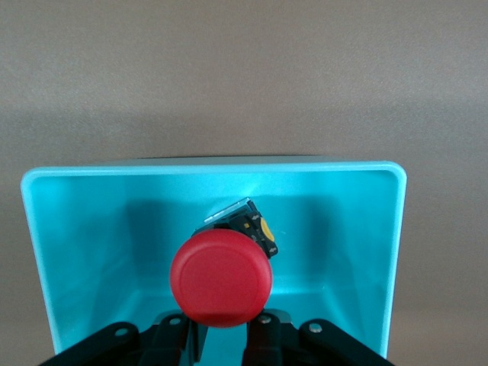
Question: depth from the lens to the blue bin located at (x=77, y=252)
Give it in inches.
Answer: Approximately 5.4 inches

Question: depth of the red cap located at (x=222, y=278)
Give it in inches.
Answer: Approximately 4.1 inches

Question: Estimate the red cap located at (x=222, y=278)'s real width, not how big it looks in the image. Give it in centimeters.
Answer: Approximately 3.7 centimeters

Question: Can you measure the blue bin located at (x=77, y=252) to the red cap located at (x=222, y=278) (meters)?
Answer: Approximately 0.077 meters

